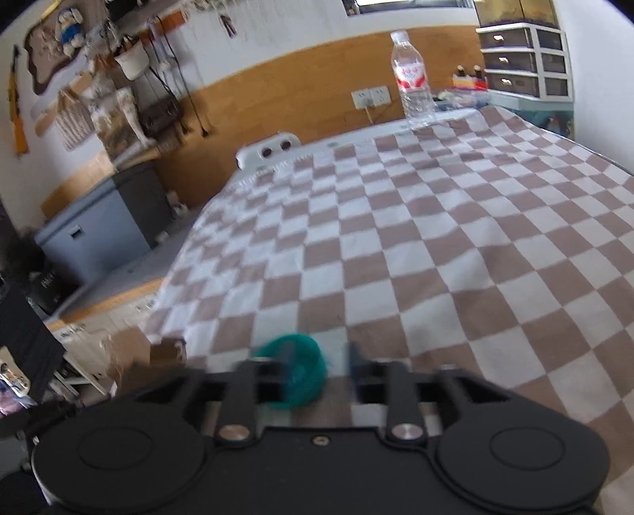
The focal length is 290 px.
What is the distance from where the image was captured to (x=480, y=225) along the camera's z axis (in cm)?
24.1

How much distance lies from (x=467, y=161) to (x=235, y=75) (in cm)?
114.6

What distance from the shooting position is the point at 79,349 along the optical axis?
3.866ft

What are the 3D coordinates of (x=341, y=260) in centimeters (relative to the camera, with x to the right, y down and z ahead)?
(1.5, -1.4, 26.4)

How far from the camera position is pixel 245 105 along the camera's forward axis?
112.0cm

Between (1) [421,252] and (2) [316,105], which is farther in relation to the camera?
(2) [316,105]

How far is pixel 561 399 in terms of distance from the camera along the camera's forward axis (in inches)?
4.23

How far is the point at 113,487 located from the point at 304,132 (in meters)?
1.37

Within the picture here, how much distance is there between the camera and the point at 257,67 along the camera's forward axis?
1027 millimetres

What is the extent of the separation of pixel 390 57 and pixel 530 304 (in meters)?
1.32

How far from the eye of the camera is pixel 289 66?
40.80 inches

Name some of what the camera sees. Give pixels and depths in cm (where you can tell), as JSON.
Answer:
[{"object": "grey bin", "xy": [99, 229], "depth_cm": 101.0}, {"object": "lid", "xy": [293, 372]}]

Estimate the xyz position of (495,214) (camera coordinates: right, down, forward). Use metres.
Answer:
(0.166, -0.059, 0.248)

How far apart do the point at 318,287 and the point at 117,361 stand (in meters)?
0.16

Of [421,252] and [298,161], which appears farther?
[298,161]

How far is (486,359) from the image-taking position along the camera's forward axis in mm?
145

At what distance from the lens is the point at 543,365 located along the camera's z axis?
0.13 m

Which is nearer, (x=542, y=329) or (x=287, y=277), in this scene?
(x=542, y=329)
